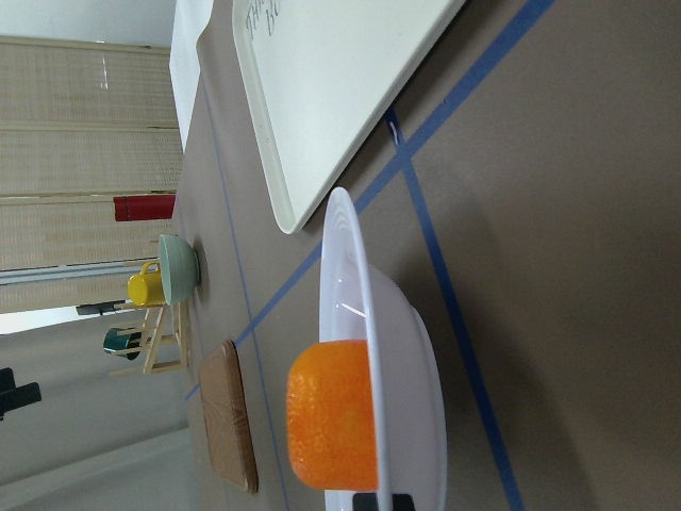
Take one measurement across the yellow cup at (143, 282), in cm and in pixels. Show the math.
Physical size ≈ 8.2 cm
Endpoints: (141, 267), (147, 305)
Size in pixels = sqrt((147 - 141)^2 + (305 - 267)^2) = 38 px
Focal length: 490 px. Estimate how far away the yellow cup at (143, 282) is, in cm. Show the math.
Depth = focal length * physical size / size in pixels = 490 * 8.2 / 38 = 105.7 cm
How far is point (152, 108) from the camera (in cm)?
220.4
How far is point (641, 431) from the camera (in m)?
0.169
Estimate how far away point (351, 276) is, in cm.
29.3
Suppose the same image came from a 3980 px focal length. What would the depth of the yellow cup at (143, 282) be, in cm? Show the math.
Depth = focal length * physical size / size in pixels = 3980 * 8.2 / 38 = 858.8 cm
